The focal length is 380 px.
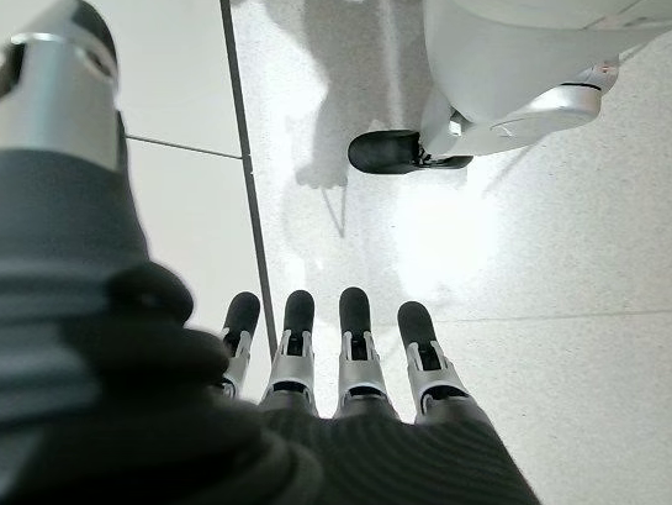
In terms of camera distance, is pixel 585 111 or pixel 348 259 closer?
pixel 585 111

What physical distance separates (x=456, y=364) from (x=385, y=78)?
455 mm

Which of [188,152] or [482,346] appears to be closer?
[188,152]

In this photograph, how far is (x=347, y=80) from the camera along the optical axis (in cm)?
58.6

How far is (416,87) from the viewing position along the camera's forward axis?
0.58 m

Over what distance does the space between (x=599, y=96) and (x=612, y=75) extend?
15mm

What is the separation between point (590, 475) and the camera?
654 millimetres

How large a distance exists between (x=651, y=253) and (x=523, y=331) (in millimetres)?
202

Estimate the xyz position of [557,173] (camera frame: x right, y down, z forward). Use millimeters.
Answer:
(317, -116, 584)

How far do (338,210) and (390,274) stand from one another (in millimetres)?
131

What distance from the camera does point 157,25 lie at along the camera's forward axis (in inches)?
14.25

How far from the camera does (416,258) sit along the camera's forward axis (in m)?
0.62

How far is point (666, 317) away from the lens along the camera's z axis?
0.61 metres

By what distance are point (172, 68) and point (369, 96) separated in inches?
11.97

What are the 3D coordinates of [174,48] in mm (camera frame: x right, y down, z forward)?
(-168, -213, 389)

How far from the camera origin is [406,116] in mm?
588

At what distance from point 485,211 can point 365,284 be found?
0.21 meters

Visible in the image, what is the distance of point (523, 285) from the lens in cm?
61.5

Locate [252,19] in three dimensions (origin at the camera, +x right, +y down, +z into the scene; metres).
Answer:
(-0.130, -0.364, 0.584)

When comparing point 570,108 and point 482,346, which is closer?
point 570,108

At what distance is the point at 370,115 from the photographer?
0.59 metres

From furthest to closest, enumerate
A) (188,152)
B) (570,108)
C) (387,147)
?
(387,147) → (188,152) → (570,108)

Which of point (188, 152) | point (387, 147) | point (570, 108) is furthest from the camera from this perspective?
point (387, 147)
